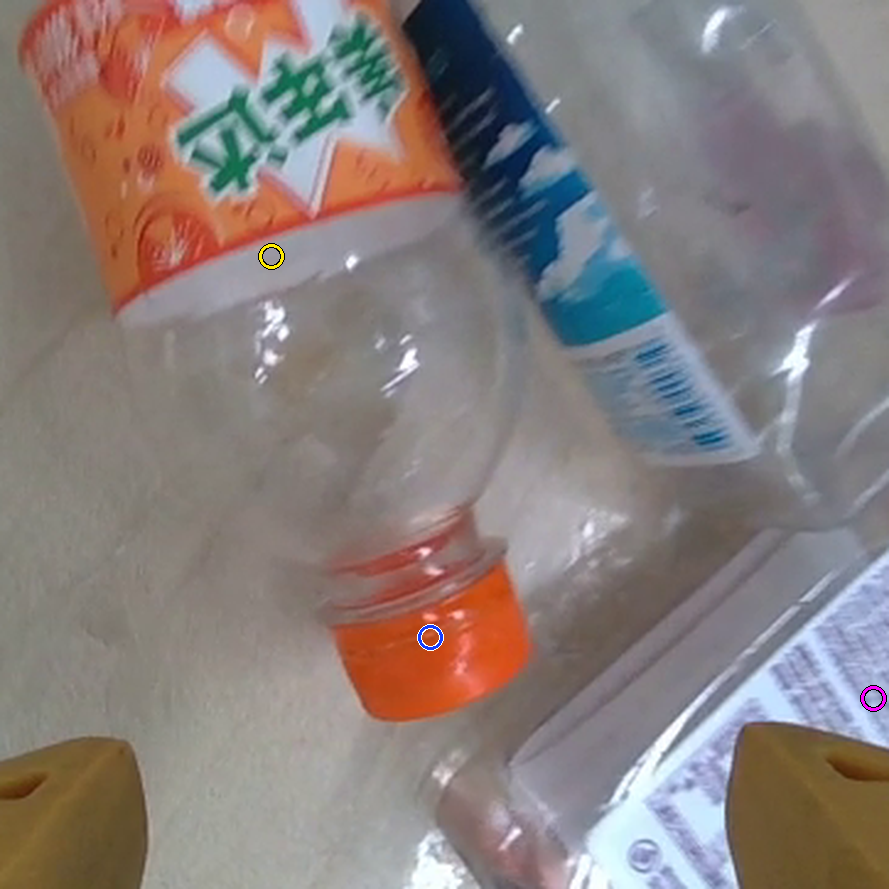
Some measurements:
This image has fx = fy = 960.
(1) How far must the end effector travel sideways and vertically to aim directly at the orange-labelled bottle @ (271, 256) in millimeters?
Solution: left by 21 mm; up by 35 mm
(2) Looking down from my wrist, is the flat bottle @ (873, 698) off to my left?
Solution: no
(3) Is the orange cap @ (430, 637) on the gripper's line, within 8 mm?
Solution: no
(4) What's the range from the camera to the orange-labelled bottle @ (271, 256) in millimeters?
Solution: about 129 mm
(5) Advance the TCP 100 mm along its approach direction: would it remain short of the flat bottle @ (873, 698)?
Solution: no
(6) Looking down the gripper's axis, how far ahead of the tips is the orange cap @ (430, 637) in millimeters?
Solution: about 45 mm
